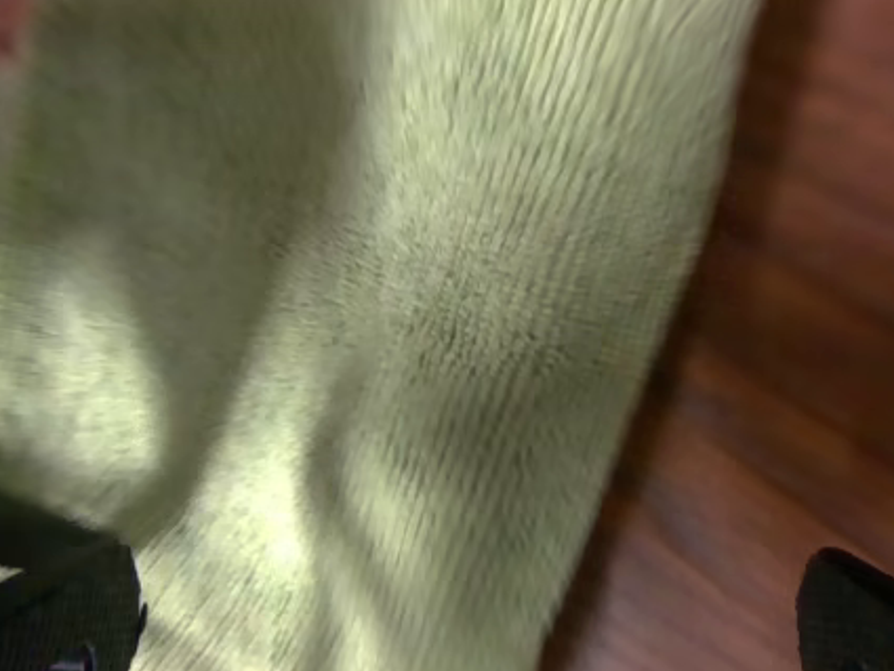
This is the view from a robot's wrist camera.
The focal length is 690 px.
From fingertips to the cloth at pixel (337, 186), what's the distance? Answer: ~76 millimeters.
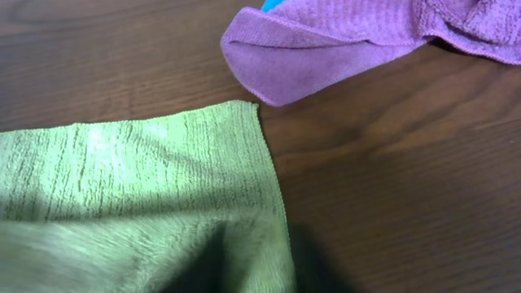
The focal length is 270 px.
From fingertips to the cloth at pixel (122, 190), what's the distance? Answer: ~133 millimeters.
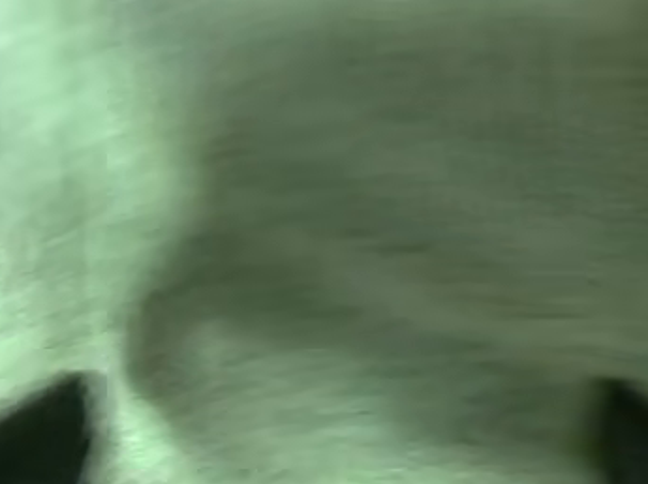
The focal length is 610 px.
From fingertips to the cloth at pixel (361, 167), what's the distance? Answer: ~41 millimeters.
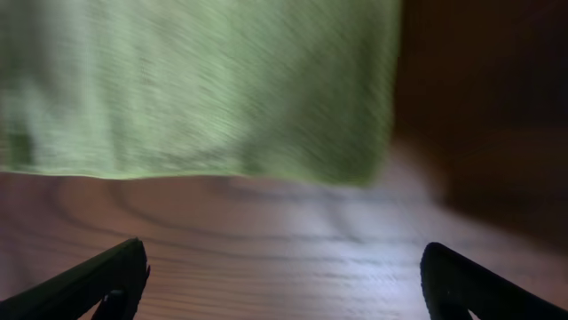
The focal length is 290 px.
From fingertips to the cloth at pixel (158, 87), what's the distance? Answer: ~122 millimeters.
